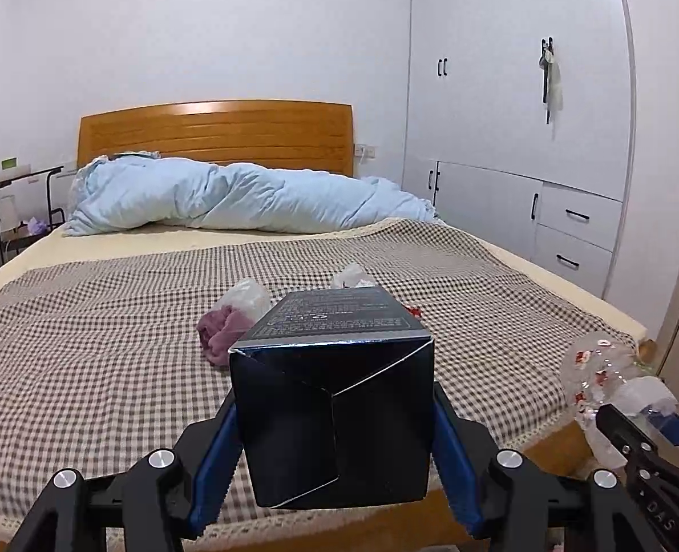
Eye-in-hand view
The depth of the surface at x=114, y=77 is 63.1 inches.
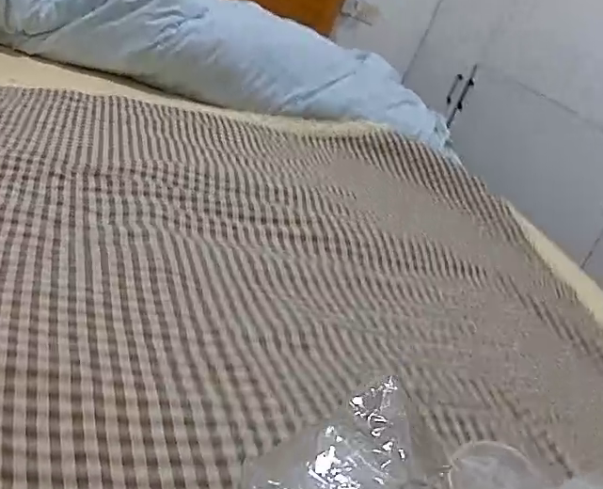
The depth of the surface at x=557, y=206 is 63.1 inches.
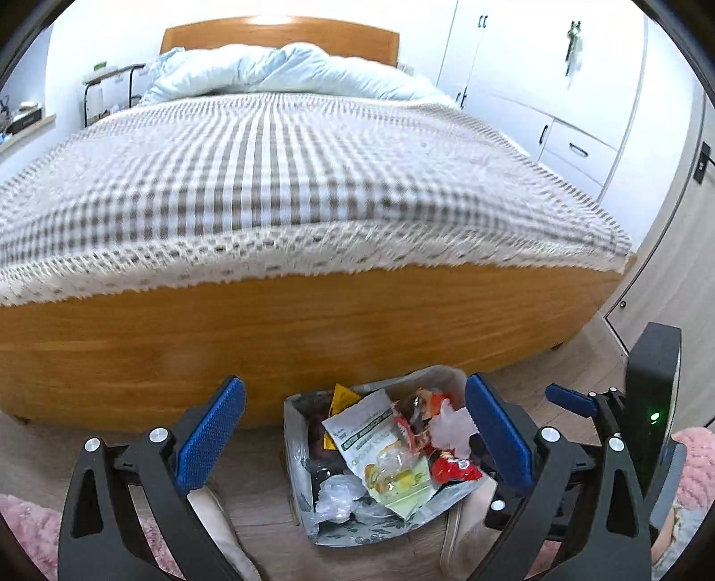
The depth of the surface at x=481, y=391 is 3.8 inches.
